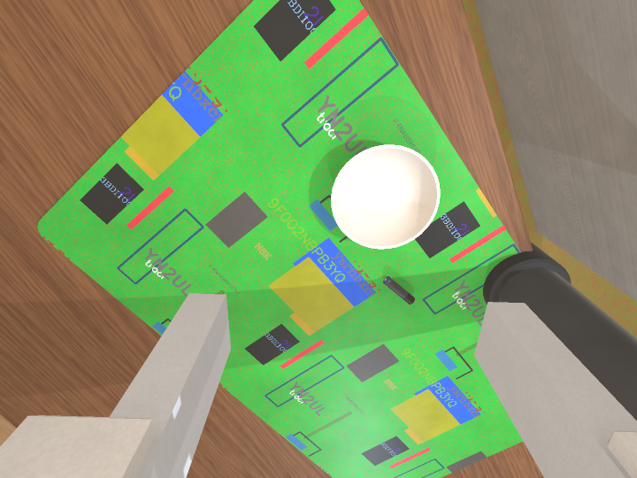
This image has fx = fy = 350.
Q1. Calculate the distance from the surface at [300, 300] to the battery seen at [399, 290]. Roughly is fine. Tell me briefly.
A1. Just about 12 centimeters.

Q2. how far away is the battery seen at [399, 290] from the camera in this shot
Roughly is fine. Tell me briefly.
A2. 41 centimeters from the camera.

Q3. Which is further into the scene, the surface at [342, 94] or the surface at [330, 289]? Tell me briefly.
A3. The more distant is the surface at [330, 289].

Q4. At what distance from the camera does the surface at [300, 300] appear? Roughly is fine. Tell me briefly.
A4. That's 43 centimeters.

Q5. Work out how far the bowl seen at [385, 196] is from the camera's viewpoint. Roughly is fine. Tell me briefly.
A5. Close to 37 centimeters.

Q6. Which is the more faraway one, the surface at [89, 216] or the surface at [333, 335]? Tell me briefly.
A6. That's the surface at [333, 335].

